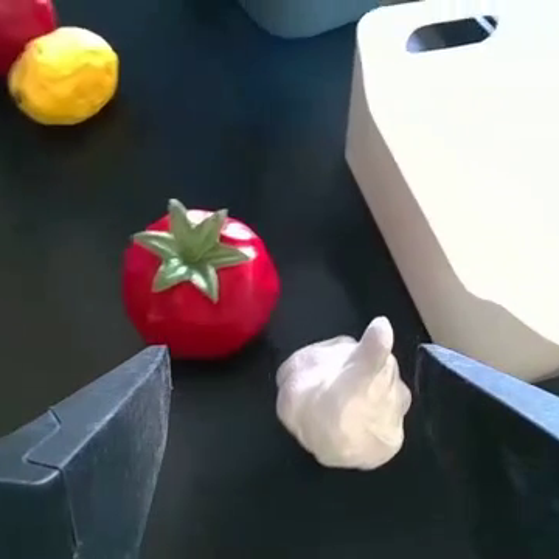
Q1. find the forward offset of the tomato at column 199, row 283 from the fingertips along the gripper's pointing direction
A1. ~0.094 m

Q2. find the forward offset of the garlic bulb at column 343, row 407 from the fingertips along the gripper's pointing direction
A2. ~0.072 m

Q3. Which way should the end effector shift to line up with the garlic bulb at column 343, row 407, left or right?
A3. Right

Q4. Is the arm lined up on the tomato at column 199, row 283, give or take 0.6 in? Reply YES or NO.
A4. NO

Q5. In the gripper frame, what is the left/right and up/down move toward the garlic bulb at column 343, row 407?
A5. 0.023 m to the right, then 0.060 m down

